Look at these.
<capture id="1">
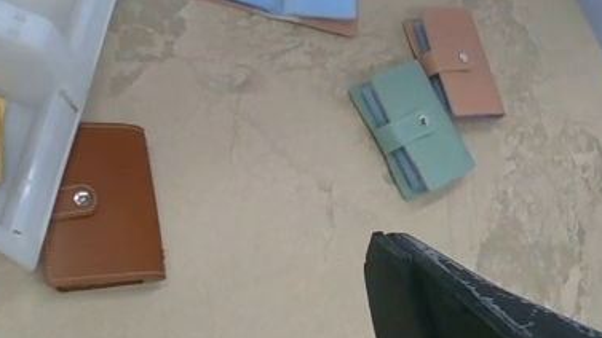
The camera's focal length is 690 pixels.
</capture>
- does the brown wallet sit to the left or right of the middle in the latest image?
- left
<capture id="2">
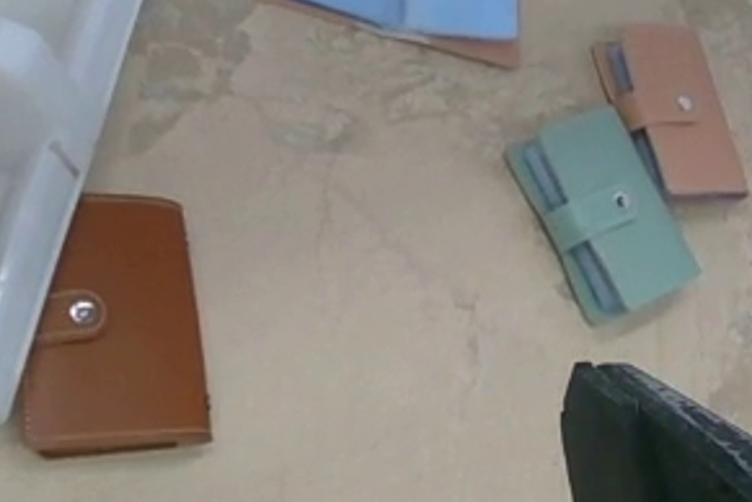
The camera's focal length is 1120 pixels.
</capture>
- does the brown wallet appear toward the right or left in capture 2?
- left
